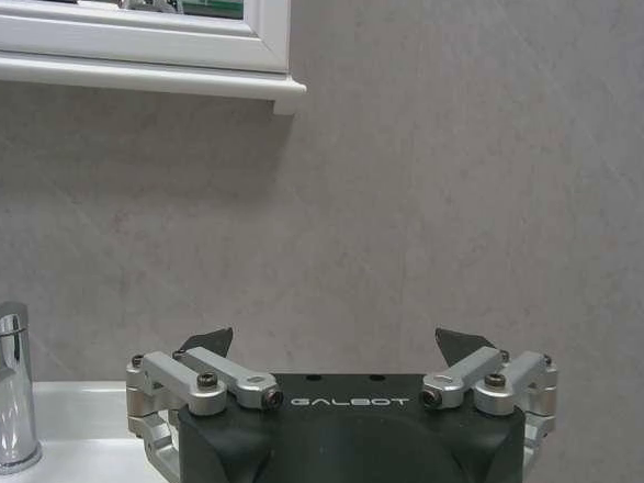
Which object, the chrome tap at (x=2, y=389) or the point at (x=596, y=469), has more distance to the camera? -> point at (x=596, y=469)
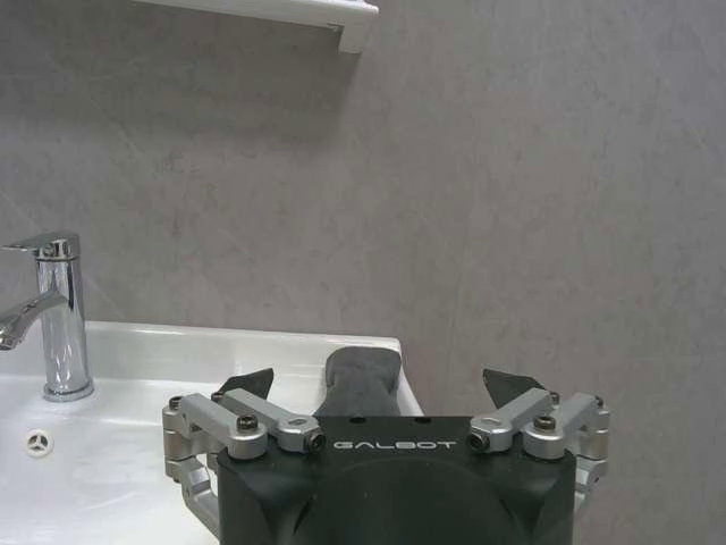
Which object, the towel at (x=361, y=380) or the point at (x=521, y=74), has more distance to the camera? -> point at (x=521, y=74)
